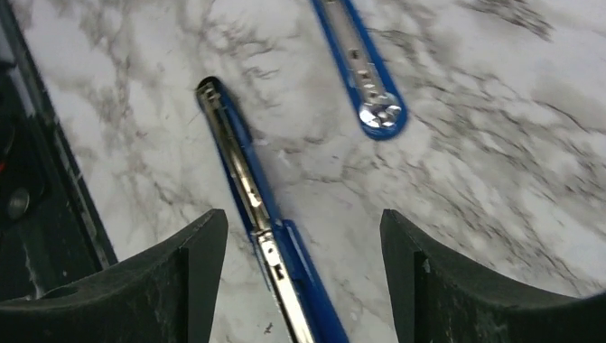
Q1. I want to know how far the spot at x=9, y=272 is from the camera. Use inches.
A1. 16

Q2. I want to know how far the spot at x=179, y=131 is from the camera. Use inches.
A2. 14

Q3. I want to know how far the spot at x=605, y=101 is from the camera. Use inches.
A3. 9

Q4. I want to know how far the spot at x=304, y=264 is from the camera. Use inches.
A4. 11

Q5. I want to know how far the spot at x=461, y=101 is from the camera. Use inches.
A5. 11

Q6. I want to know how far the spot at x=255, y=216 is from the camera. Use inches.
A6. 11

